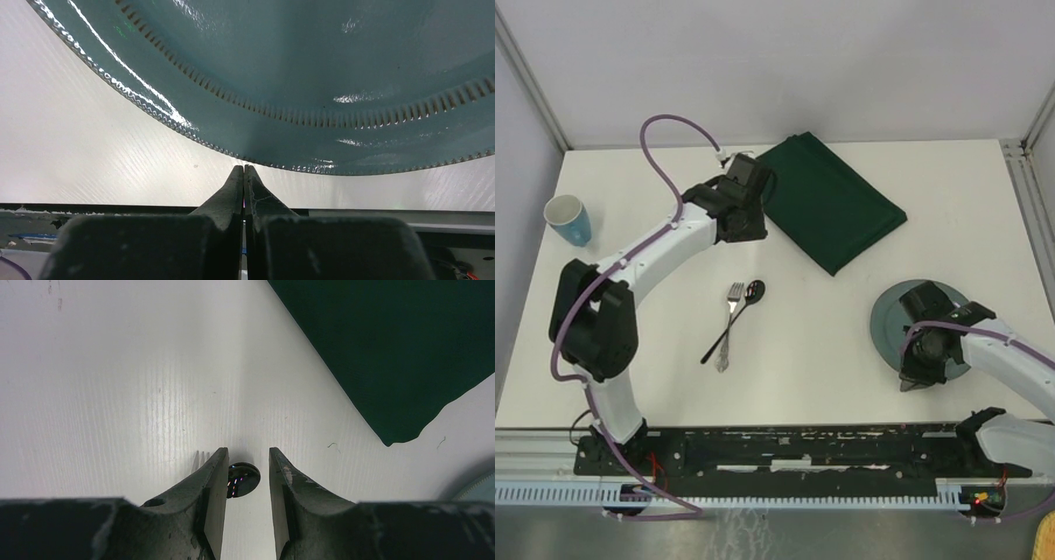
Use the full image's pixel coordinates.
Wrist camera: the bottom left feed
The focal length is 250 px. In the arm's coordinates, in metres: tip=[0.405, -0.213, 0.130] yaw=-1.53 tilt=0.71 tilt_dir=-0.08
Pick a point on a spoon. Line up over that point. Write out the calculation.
Spoon: pixel (242, 480)
Spot straight below the gripper: (237, 419)
Error right in the picture ≈ 0.003 m
Error up in the picture ≈ -0.062 m
Picture right, in the arm's axes = (cos(yaw), sin(yaw)) = (cos(-1.53), sin(-1.53)) = (0.041, -0.999)
Picture up, in the arm's axes = (-sin(yaw), cos(yaw)) = (0.999, 0.041)
Move = error right × picture right + error up × picture up = 0.003 × (0.041, -0.999) + (-0.062) × (0.999, 0.041) = (-0.062, -0.006) m
Target = tip + move = (0.405, -0.213) + (-0.062, -0.006) = (0.343, -0.219) m
Length of the move = √((-0.062)² + (-0.006)²) = 0.062 m
Lined up before moving (within 0.02 m)? 0.062 ≥ 0.02, so no
